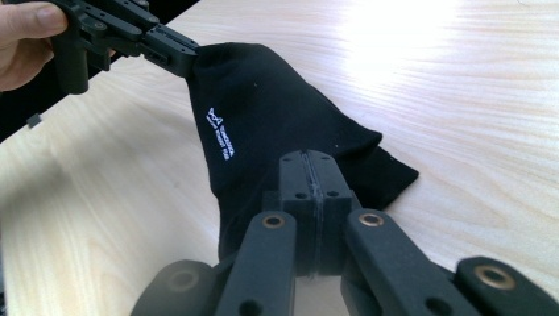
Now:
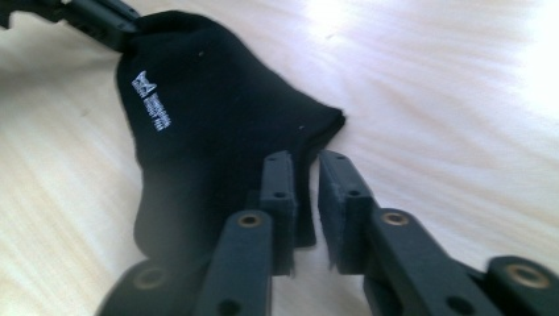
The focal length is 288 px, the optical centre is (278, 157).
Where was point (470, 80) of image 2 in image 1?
[482, 149]
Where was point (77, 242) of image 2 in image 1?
hidden
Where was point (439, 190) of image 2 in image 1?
[458, 245]
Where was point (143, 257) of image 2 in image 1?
hidden
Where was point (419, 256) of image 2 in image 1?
on the gripper
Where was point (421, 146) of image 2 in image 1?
[441, 208]
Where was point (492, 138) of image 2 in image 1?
[504, 200]
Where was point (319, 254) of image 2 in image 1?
hidden
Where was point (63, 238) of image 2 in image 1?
hidden
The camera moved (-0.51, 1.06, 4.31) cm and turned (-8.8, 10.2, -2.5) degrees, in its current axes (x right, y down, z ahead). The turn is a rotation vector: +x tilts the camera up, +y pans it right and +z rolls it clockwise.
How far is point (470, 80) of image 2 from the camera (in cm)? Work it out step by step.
In image 1: (482, 149)
Lens distortion: small
Corrected for the turn = (482, 149) rotated by (8.8, -10.2, 2.5) degrees = (416, 114)
Disparity in x = 416 - 470 = -54 px
Pixels from centre = 416 - 278 = 138 px
Depth = (focal length * move right - pixels from centre * move ahead) / disparity = (288 * (-0.51) - 138 * 4.31) / (-54) = (-146.88 - 594.78) / (-54) = -741.66 / (-54) = 13.7 cm
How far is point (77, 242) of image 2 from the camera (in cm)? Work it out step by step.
In image 1: hidden, so can't triangulate
Depth by eye: about 13.4 cm
